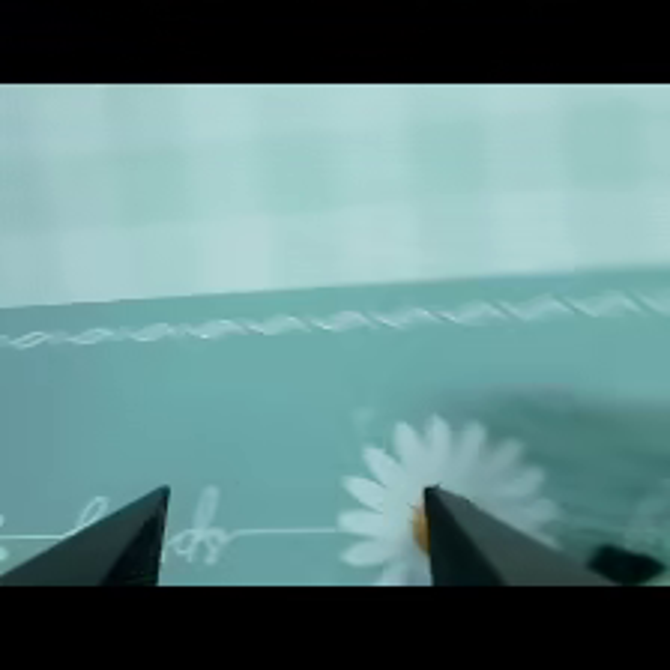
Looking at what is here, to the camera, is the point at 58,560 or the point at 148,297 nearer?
the point at 58,560

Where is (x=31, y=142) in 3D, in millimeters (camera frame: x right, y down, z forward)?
(-145, -129, 384)

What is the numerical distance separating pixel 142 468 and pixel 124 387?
0.049 m

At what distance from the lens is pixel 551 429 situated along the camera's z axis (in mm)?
386

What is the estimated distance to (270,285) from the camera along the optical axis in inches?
15.22

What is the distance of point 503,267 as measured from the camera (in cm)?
37.7

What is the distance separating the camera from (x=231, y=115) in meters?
0.376

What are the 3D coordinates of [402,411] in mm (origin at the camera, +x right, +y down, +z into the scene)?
(63, 22, 390)

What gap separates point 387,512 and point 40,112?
29.8cm

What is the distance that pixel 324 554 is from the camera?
40.1 cm

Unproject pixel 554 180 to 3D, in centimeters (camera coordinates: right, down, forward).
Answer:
(14.2, -10.3, 37.0)

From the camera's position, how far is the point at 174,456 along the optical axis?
1.316 feet

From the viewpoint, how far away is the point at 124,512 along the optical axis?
171mm

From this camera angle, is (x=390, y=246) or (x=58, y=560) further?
(x=390, y=246)

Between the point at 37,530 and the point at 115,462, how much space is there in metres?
0.065

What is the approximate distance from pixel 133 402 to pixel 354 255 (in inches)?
6.01

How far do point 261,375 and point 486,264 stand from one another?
139 millimetres

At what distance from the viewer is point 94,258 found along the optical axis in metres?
0.391

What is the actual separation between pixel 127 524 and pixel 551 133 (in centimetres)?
31.7

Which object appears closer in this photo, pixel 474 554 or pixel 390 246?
pixel 474 554

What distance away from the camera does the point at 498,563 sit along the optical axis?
0.479 feet
